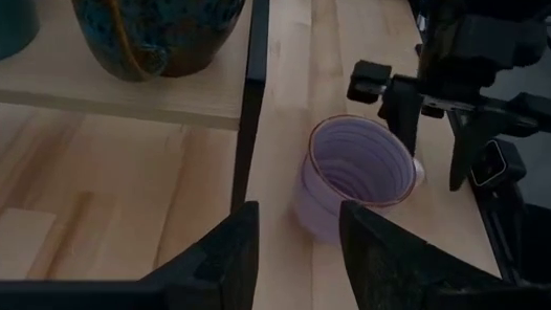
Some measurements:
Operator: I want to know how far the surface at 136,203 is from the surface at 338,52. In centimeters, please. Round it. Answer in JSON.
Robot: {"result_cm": 37}
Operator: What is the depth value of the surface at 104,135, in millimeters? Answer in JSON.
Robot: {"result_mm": 351}
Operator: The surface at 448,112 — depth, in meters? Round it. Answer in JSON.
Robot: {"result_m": 0.48}
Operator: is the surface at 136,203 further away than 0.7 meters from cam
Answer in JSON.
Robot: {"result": false}
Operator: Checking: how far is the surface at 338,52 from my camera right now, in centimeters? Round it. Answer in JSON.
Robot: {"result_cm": 52}
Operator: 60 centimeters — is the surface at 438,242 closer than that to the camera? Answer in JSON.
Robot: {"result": true}
